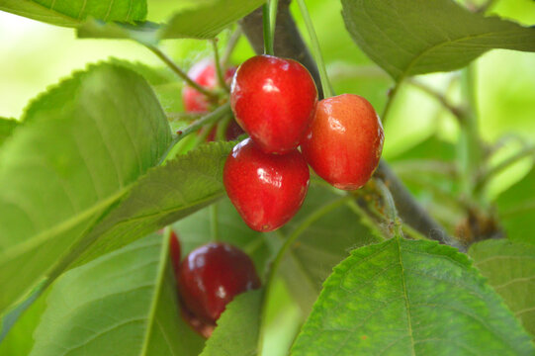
> If I'm looking through this camera, how far away is the cluster of cherries at pixel (x=287, y=129)? Use centimeters.
20.6 cm.
> What is the depth value of the green leaf at pixel (x=161, y=200)? Use centimeters.
21.7 cm.
> Could you estimate how much farther the tree branch at pixel (x=302, y=53) is from the camera than the red cherry at pixel (x=273, y=102)? Use centimeters.
4.5 cm.
> Let me know the depth of the spot at (x=133, y=165). Use centimeters.
20.8 cm.
> What's the distance to the spot at (x=299, y=105) from the camera position? Use centimeters.
20.8 cm.
> Give the depth of the spot at (x=112, y=182) relative to the camera. Use centimeters.
20.4 cm.
